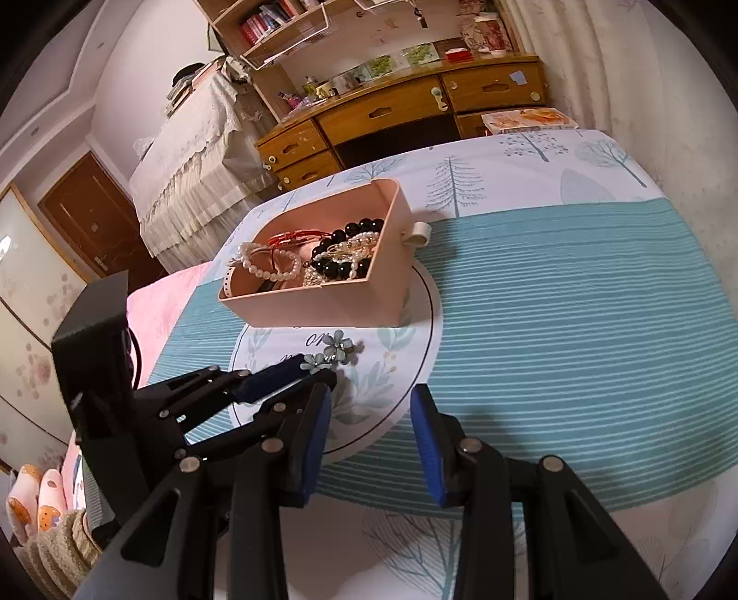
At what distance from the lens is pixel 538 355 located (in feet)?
0.456

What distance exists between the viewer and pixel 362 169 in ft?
1.297

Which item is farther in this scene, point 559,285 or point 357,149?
point 357,149

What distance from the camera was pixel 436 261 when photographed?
21.6cm

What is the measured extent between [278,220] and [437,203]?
18.0cm

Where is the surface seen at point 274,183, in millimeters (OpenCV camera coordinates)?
(-485, -677, 1253)

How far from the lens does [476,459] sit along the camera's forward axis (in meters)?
0.070

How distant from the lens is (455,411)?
0.144 meters

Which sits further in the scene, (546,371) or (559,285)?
(559,285)

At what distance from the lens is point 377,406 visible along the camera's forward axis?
16.6 centimetres

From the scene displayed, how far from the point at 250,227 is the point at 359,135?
71.8 cm

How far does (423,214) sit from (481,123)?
808 millimetres

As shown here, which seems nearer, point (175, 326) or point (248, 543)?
point (248, 543)

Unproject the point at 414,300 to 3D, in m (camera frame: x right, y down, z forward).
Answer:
(0.032, -0.012, 0.202)

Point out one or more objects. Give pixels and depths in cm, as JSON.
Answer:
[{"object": "pink tray", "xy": [323, 305], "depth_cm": 19.8}]

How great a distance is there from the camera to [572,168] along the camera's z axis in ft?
0.689

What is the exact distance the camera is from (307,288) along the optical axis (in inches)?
7.28

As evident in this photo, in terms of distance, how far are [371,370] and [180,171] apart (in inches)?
69.02
